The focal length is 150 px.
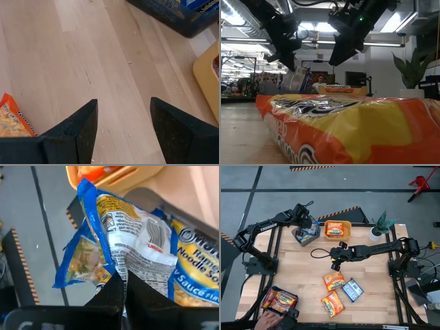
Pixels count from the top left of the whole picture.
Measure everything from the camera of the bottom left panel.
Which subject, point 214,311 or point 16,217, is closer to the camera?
point 214,311

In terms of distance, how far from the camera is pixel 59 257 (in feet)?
5.072

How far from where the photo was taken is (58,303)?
1.603 m

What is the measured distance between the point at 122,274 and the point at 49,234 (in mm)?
1669

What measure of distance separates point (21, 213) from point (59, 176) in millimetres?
828

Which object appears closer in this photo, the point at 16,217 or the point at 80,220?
the point at 80,220

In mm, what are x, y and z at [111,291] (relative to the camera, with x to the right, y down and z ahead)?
(1, 21, 70)

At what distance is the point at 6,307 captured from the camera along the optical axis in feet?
6.609

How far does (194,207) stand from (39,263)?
1.825 meters

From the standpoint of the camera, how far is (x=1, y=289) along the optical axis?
2065 mm

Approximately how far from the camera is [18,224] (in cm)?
197.6

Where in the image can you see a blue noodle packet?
(129, 244)

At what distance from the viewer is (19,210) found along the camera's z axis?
1928 millimetres

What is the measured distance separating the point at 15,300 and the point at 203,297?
253.7 cm

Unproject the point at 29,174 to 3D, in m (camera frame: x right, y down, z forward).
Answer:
(-0.964, -0.886, 1.771)

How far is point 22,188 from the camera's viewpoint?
187.4 cm

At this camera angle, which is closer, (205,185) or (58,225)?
(205,185)

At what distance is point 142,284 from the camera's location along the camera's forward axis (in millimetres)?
79
